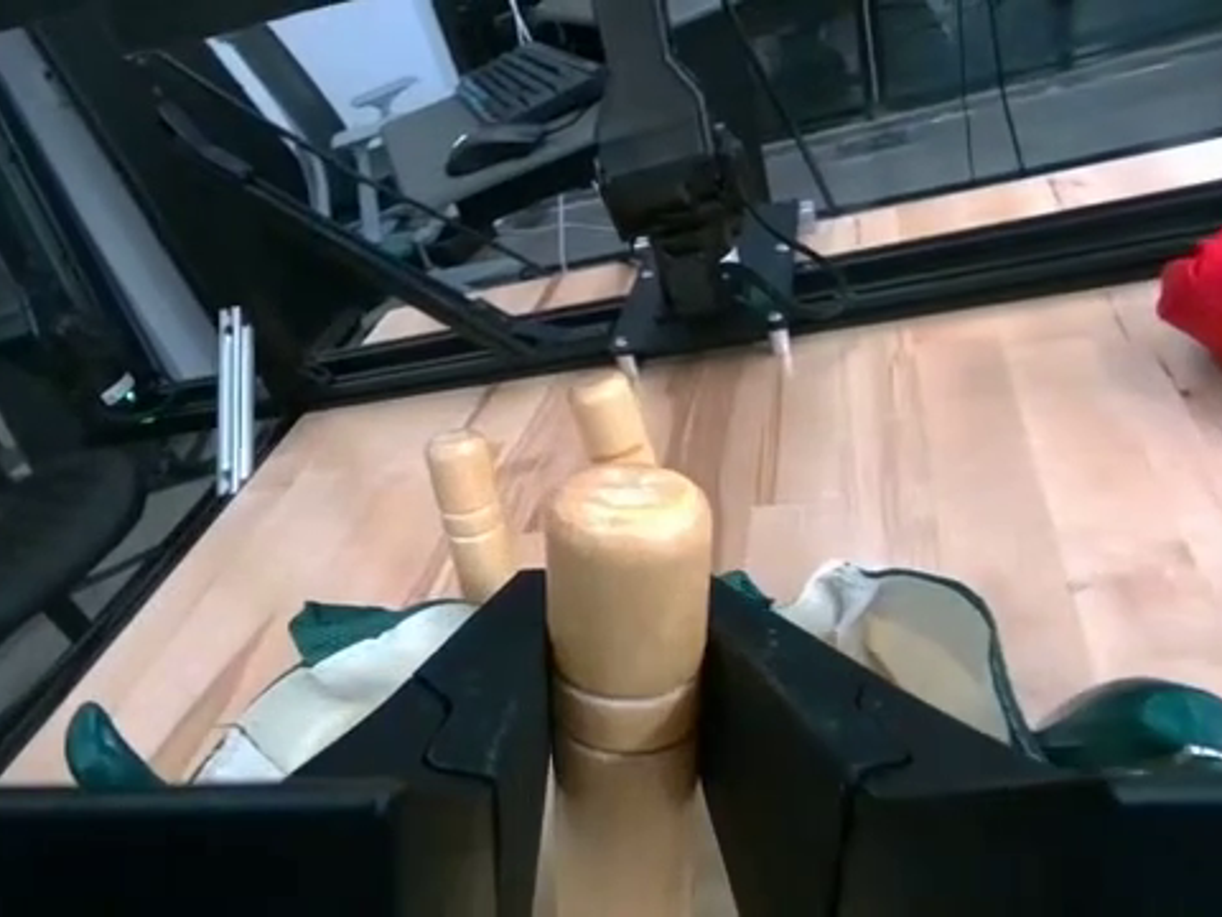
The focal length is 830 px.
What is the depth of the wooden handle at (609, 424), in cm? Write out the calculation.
Real span ≈ 1.6 cm
Edges: (582, 434), (640, 415)
Span in pixels = √((640 - 582)² + (434 - 415)²) = 61 px
Distance from the camera = focal length · real span / span in pixels = 830 · 1.6 / 61 = 21.8 cm
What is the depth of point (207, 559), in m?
0.585
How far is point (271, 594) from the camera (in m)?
0.523
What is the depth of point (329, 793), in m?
0.035
